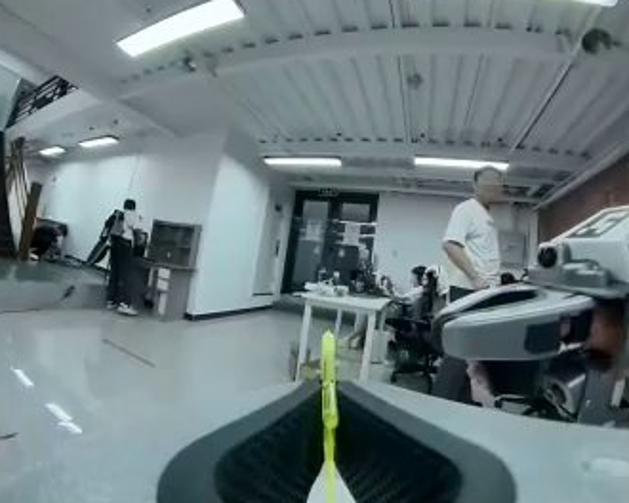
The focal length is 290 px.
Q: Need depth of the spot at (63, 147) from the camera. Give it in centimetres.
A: 499.0 cm
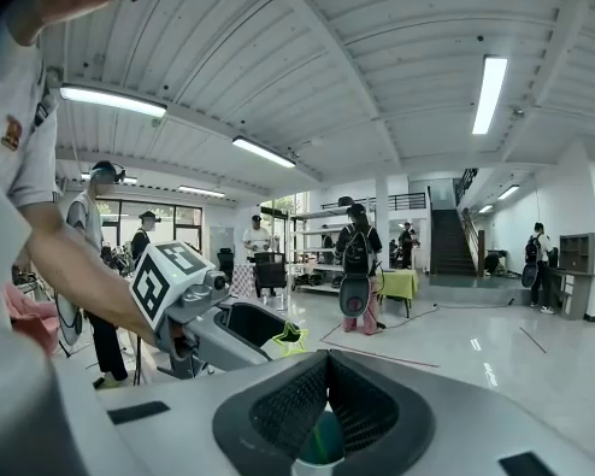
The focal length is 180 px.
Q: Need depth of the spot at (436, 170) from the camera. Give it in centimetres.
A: 292.5 cm
